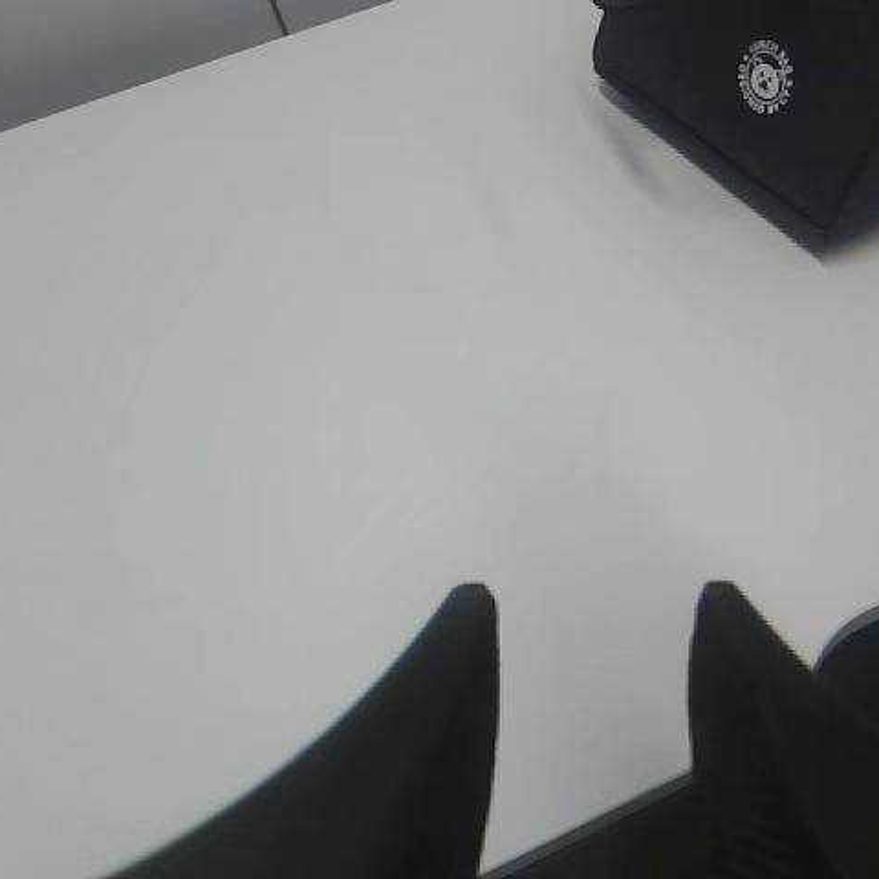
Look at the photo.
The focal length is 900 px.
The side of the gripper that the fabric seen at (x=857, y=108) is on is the right.
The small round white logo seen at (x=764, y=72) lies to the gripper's right.
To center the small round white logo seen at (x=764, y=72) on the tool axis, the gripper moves 0.085m right and 0.071m up.
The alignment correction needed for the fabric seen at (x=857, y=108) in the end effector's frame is 0.120m right and 0.056m up.
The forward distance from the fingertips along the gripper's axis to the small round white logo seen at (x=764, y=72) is 0.364m.
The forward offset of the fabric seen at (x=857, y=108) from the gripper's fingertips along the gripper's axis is 0.324m.
